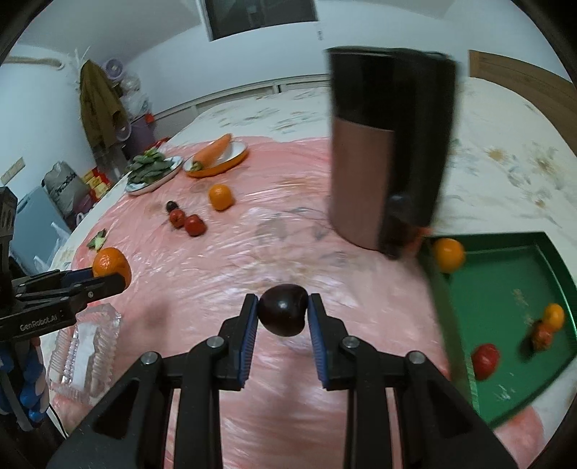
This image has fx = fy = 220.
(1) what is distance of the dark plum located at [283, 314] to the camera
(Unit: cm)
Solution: 10.5cm
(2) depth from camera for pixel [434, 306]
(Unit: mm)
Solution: 177mm
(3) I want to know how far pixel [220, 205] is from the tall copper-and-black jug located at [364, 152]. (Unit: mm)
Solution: 244mm
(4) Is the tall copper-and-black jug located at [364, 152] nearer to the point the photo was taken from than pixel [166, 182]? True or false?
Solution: True
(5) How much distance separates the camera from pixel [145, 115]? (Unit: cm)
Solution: 165.2cm
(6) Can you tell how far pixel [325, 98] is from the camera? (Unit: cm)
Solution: 90.9cm
